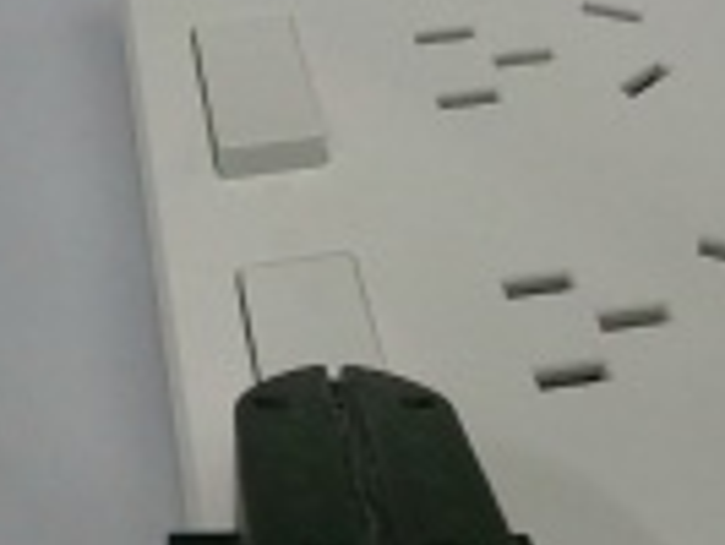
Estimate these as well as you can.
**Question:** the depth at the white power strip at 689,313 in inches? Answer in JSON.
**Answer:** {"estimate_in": 5.3}

